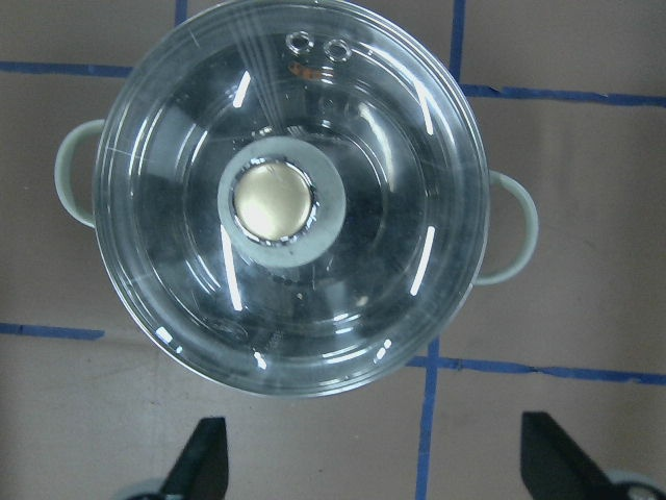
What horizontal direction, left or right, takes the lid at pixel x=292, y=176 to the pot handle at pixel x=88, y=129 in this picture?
left

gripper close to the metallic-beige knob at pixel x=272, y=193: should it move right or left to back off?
right

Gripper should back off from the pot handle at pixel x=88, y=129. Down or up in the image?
down

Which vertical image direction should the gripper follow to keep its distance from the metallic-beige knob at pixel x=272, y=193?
down

